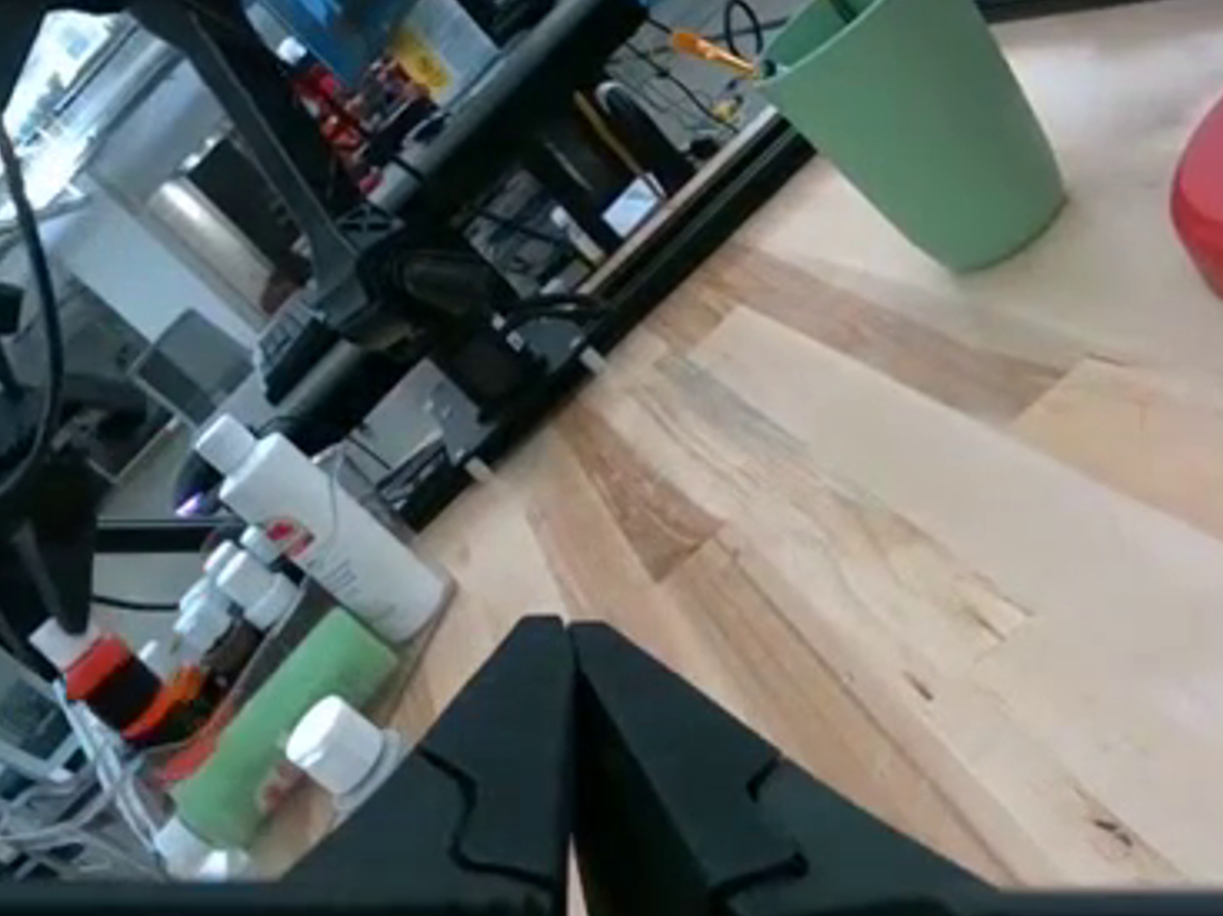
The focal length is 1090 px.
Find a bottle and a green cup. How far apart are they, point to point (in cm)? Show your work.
Bottle: at (278, 491), depth ≈ 59.4 cm
Green cup: at (891, 88), depth ≈ 41.0 cm
Offset across the image ≈ 30.6 cm
Depth offset = 59.4 - 41.0 = 18.4 cm
Straight-line distance = √(offset across the image² + depth offset²) = √(30.6² + 18.4²) = 35.7 cm
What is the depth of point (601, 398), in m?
0.691
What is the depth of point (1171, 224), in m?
0.388
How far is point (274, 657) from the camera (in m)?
0.586
